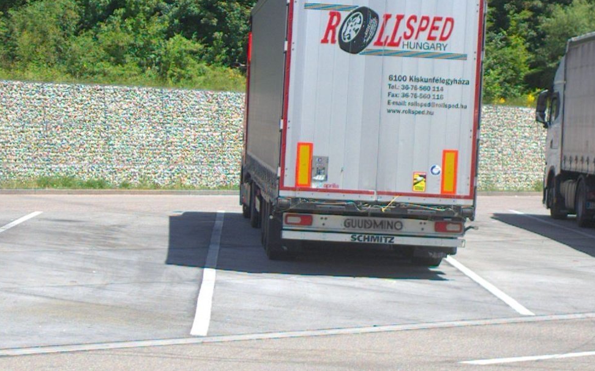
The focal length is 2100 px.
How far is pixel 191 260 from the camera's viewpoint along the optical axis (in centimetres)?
2846

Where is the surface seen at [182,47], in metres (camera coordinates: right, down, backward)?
(-3.19, -3.82, -58.29)

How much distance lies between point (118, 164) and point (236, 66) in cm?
647

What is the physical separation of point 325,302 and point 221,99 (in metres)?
32.9

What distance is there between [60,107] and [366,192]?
26.0 metres

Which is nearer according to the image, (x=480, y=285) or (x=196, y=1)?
(x=480, y=285)

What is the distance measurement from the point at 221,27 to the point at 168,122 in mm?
6462

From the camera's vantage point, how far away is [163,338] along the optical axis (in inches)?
734

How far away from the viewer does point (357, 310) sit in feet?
72.5

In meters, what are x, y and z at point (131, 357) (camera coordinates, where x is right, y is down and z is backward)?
(-1.33, 1.37, -16.76)

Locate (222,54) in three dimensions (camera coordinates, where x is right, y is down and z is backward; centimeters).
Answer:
(-212, -369, -5916)

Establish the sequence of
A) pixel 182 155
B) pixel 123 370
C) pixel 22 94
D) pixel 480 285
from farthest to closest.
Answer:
pixel 182 155 → pixel 22 94 → pixel 480 285 → pixel 123 370

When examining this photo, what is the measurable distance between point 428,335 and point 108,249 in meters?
10.7

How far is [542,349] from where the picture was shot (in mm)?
17992

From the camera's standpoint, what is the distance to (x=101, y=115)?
52.6 m

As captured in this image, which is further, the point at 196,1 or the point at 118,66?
the point at 196,1

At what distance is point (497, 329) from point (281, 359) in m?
4.34

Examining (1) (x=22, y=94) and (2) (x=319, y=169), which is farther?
(1) (x=22, y=94)

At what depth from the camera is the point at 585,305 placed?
942 inches

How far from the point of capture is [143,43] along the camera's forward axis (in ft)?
185

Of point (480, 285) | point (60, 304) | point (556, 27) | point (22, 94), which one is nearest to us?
point (60, 304)

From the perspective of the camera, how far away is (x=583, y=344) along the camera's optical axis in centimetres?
1867

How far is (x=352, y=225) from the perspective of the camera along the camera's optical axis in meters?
26.9
